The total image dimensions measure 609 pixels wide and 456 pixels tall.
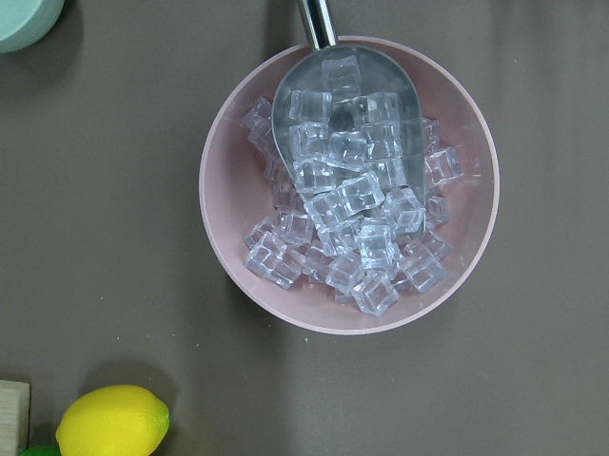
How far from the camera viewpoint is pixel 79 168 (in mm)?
399

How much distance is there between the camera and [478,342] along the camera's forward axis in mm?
385

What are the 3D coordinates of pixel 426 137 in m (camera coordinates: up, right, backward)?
(0.068, 0.092, -0.334)

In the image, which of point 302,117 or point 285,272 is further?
point 285,272

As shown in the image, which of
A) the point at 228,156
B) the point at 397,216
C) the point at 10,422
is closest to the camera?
the point at 397,216

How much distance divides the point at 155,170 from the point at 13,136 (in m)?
0.136

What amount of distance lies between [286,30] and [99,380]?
35.9 cm

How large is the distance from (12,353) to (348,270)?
32.7 centimetres

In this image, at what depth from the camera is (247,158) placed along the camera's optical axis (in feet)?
1.150

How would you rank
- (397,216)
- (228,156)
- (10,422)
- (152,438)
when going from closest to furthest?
1. (397,216)
2. (228,156)
3. (152,438)
4. (10,422)

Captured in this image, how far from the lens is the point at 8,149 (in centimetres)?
40.2

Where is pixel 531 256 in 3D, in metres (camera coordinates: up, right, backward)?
(-0.026, 0.196, -0.381)

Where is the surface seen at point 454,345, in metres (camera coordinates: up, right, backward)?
(-0.104, 0.130, -0.386)

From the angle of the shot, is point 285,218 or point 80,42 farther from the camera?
point 80,42

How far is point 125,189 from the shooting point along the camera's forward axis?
398 millimetres

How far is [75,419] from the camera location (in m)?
0.343

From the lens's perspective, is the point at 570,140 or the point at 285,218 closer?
the point at 285,218

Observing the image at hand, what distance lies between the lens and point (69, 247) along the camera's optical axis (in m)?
0.401

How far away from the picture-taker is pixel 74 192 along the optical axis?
400 mm

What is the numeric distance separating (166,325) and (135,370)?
5.0 centimetres

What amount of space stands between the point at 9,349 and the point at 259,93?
33.1 centimetres

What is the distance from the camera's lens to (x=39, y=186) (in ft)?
1.317

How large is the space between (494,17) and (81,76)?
36.9 cm
